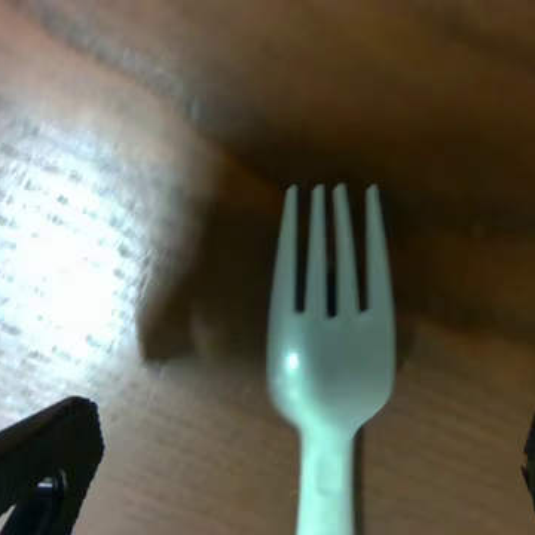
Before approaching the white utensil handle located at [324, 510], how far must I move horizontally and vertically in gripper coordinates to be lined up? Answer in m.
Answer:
Right by 0.004 m, then down by 0.037 m
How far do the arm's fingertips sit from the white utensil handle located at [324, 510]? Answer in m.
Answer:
Approximately 0.040 m
